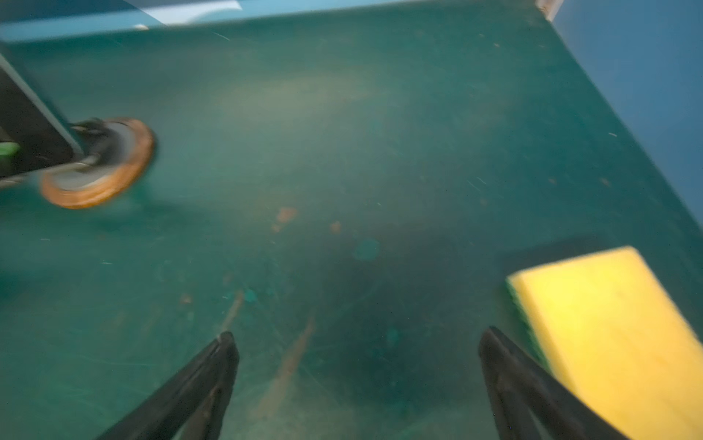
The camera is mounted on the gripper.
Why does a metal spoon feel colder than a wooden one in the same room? Metal conducts heat away from your hand faster than wood does.
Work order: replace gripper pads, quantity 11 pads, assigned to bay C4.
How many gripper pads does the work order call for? 11 pads
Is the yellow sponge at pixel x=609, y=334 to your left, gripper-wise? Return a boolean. False
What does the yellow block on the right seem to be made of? Soft sponge foam
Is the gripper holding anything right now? No, its two dark fingers are open with nothing between them.
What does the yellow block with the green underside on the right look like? A kitchen sponge
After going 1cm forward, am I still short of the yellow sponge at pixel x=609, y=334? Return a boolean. True
